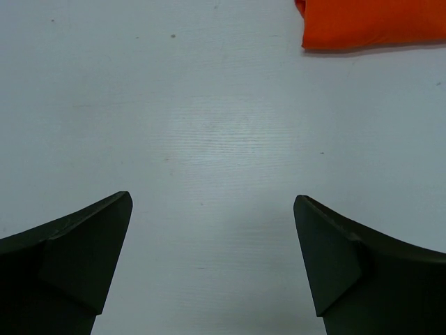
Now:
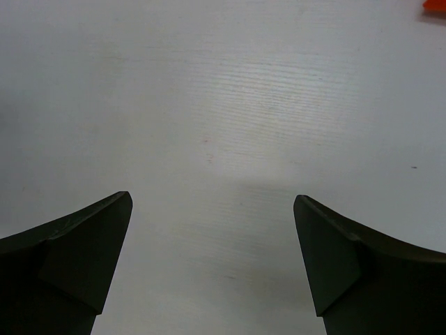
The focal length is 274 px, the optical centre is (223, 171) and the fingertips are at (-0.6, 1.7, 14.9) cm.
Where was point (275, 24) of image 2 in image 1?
[207, 68]
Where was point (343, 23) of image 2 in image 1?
[255, 63]
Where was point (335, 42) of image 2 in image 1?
[252, 76]
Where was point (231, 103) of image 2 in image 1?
[182, 127]
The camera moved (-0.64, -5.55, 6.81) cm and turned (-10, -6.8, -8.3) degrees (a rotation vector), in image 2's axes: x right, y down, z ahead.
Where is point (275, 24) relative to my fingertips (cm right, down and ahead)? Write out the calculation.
In image 1: (207, 68)
Lens distortion: small
With the camera's turn undone = (207, 68) rotated by (10, 6.8, 8.3) degrees = (260, 10)
Disparity in x = 260 - 275 = -15 px
Pixels from centre = 260 - 223 = 37 px
Depth = (focal length × move right - pixels from centre × move ahead) / disparity = (274 × (-0.64) - 37 × 6.81) / (-15) = (-175.36 - 251.97) / (-15) = -427.33 / (-15) = 28.5 cm
Right of the camera = (x - centre x) × depth / focal length = (275 - 223) × 28.5 / 274 = 5.4 cm
Down from the camera = (y - centre y) × depth / focal length = (24 - 171) × 28.5 / 274 = -15.3 cm
From the fingertips = (right, down, depth) - fingertips = (5.4, -15.3, 28.5) - (-0.6, 1.7, 14.9) = (6.0, -17.0, 13.6) cm
Is that point where the fingertips would close? no
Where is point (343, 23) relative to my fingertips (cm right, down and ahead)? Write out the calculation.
In image 1: (255, 63)
Lens distortion: small
With the camera's turn undone = (255, 63) rotated by (10, 6.8, 8.3) degrees = (314, 9)
Disparity in x = 314 - 343 = -29 px
Pixels from centre = 314 - 223 = 91 px
Depth = (focal length × move right - pixels from centre × move ahead) / disparity = (274 × (-0.64) - 91 × 6.81) / (-29) = (-175.36 - 619.71) / (-29) = -795.07 / (-29) = 27.4 cm
Right of the camera ≈ 12.3 cm
Down from the camera ≈ -15.0 cm
From the fingertips = (right, down, depth) - fingertips = (12.3, -15.0, 27.4) - (-0.6, 1.7, 14.9) = (12.9, -16.7, 12.5) cm
Is that point where the fingertips would close? no
